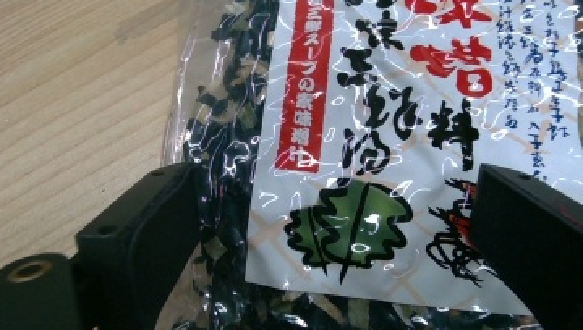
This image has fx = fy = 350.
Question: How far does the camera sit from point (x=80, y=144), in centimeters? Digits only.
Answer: 12.8

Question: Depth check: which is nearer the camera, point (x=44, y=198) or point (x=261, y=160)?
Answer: point (x=261, y=160)

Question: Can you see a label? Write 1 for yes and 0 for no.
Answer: 1

